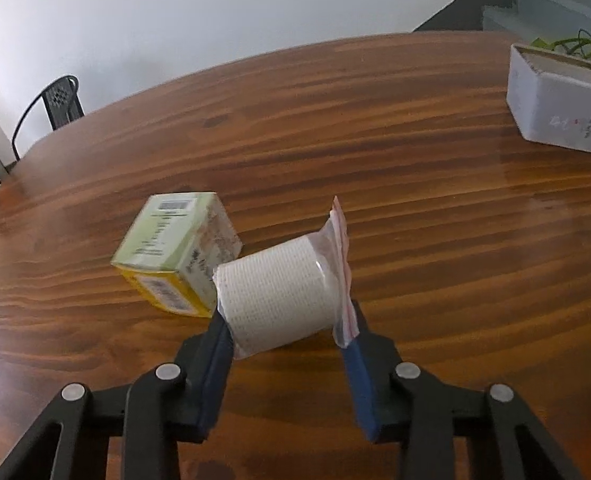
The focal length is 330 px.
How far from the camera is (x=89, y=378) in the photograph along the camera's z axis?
155 millimetres

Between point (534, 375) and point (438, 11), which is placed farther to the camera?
point (438, 11)

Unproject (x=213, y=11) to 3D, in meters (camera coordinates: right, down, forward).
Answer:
(-0.403, -1.141, 1.302)

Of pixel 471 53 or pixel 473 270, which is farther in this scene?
pixel 471 53

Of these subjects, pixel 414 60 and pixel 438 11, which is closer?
pixel 414 60

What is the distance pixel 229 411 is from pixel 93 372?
93 millimetres

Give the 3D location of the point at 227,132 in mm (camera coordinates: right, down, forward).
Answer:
(-66, -104, 299)

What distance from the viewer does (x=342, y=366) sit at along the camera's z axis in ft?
0.456

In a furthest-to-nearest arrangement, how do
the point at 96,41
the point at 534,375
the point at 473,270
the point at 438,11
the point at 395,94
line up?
the point at 96,41
the point at 438,11
the point at 395,94
the point at 473,270
the point at 534,375

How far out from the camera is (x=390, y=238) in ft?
0.587

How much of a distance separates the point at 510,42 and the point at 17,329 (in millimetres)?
707

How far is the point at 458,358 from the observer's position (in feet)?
0.418

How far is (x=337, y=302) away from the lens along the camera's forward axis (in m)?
0.107

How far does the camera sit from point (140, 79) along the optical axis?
1593mm

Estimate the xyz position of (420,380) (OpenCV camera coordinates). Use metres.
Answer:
(0.033, 0.037, 0.075)

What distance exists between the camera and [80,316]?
18.7 cm

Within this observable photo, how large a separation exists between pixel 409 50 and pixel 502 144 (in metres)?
0.231

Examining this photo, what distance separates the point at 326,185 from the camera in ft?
0.717

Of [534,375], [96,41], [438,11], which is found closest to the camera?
[534,375]

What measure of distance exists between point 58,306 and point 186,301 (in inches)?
5.19

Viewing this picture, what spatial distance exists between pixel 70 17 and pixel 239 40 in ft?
3.546

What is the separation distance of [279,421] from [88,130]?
1.706 feet

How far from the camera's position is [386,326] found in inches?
5.78
